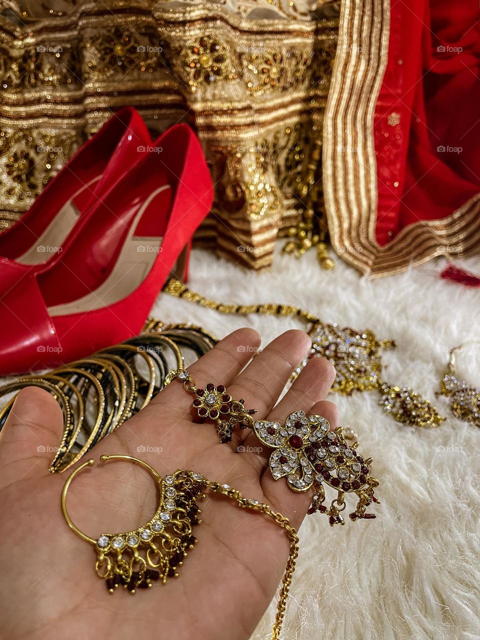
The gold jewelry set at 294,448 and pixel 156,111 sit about 236 mm from each other.
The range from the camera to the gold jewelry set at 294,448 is 220 mm.
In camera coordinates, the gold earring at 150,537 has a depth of 198 mm.
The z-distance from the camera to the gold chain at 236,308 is 331 mm.
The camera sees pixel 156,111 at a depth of 364 mm.
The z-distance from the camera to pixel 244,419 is 230 mm.
